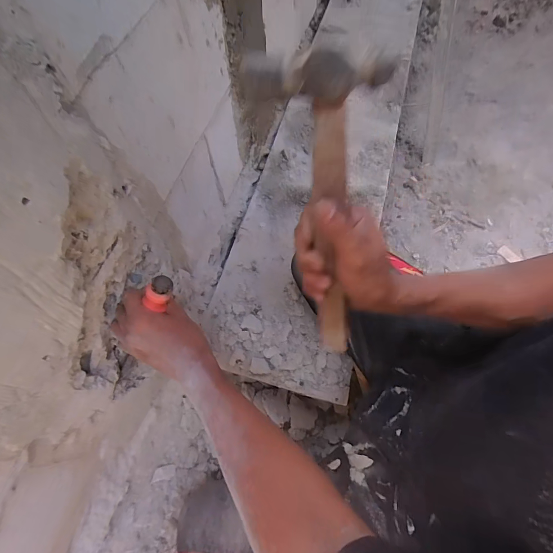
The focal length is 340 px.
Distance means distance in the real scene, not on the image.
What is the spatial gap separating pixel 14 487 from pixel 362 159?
33.73 inches

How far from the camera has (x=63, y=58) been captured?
30.6 cm

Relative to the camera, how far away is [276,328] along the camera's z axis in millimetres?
658

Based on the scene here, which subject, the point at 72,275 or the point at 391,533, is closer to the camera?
the point at 72,275

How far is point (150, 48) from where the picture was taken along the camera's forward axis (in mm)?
423

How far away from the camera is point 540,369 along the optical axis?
0.248 metres

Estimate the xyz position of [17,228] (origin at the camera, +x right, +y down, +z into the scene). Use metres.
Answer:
(-0.213, -0.040, 0.283)

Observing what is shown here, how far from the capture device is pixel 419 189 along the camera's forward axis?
94.7 centimetres

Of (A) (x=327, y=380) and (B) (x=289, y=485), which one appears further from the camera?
(A) (x=327, y=380)

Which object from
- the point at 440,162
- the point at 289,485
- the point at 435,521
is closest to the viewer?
the point at 289,485

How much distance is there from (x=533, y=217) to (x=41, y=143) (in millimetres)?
1020

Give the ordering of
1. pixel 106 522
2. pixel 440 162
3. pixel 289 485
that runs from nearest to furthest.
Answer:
pixel 289 485
pixel 106 522
pixel 440 162

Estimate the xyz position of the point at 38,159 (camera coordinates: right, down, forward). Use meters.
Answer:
(-0.201, -0.099, 0.290)

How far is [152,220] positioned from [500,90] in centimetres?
121.5

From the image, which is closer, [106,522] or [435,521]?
[435,521]

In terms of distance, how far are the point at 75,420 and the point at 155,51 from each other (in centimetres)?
47.4

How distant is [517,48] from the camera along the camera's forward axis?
1.165 metres

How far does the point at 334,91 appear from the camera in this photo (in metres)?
0.247

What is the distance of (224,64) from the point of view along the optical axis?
2.003 feet

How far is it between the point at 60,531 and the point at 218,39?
78.1 centimetres

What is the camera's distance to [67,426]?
41.9 centimetres

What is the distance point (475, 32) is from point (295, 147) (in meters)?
0.895

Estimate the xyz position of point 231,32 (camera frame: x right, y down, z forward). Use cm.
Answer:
(-7.9, -42.4, 59.9)
